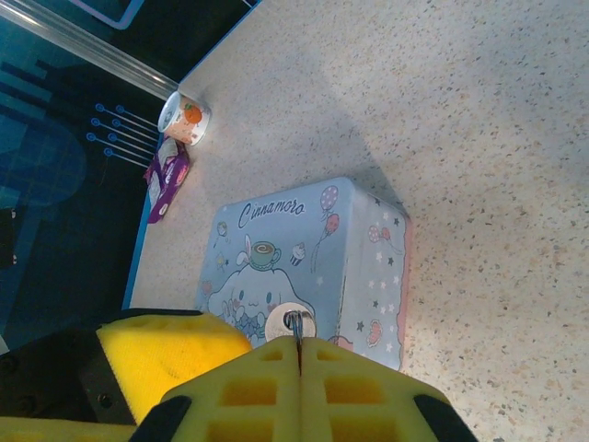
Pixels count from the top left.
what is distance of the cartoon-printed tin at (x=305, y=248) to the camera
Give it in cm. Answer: 24.4 cm.
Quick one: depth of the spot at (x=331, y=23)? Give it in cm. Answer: 43.7 cm.
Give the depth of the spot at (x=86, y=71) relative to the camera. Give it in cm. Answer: 76.7 cm.
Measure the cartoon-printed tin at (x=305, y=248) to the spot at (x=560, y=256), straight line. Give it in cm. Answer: 14.9 cm.
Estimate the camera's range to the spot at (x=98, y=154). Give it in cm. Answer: 75.3 cm.
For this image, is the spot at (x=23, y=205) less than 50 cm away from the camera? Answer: No.
